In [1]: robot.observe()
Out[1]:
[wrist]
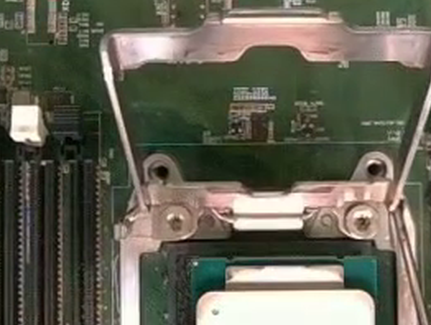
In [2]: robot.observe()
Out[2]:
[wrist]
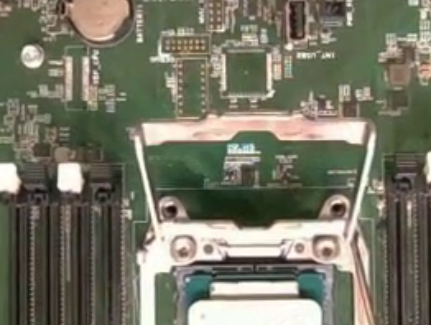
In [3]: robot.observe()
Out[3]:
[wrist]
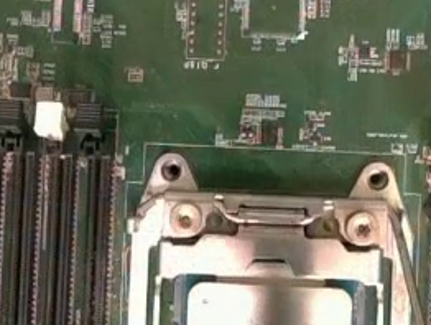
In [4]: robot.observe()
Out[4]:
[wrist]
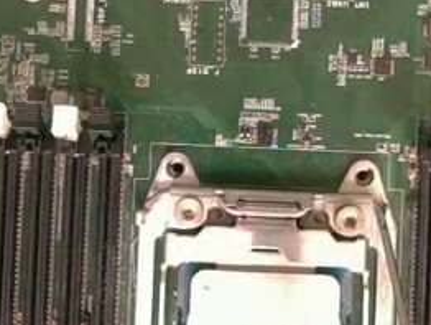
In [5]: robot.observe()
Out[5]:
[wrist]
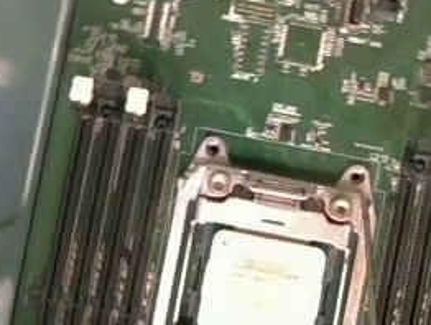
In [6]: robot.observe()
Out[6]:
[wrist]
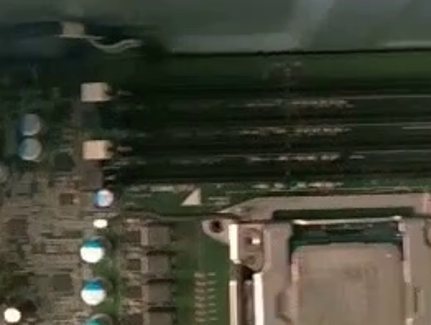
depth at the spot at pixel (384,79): 24 centimetres
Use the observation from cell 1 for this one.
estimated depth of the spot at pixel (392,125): 17 centimetres
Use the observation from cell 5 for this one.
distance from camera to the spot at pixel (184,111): 25 centimetres
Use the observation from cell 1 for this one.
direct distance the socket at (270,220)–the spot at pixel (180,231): 2 centimetres
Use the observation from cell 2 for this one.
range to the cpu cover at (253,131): 21 centimetres
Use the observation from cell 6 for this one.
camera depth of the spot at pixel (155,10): 19 centimetres
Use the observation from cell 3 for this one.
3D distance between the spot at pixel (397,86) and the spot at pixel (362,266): 5 centimetres
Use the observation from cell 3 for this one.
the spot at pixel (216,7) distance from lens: 18 centimetres
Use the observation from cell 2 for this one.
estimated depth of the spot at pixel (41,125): 22 centimetres
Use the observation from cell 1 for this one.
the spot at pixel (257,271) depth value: 16 centimetres
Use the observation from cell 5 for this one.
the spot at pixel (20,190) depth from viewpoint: 24 centimetres
